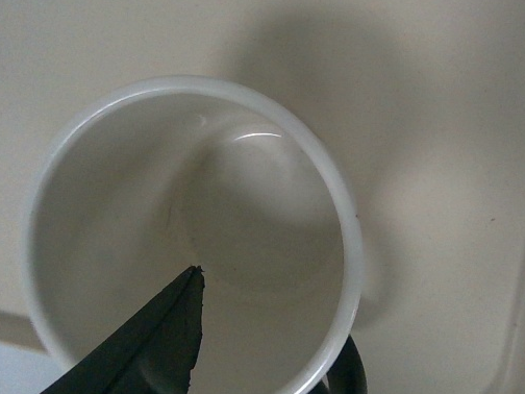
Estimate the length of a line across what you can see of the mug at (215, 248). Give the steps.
Real span ~ 9.5 cm
Edges: (24, 250), (361, 247)
Span in pixels = sqrt((361 - 24)**2 + (250 - 247)**2) = 337 px
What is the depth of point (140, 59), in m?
0.201
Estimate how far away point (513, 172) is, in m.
0.184
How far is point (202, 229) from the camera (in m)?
0.195
